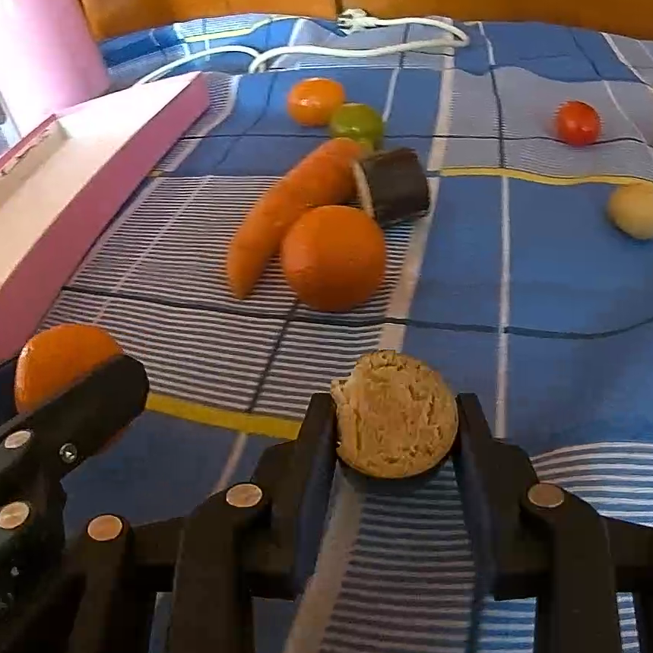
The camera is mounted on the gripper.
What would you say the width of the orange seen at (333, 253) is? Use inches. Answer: 1.5
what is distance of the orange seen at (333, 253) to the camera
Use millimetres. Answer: 159
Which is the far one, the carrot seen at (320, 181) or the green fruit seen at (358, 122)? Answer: green fruit
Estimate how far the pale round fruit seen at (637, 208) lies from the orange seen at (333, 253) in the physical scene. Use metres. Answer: 0.133
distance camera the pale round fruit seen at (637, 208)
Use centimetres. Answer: 18.4
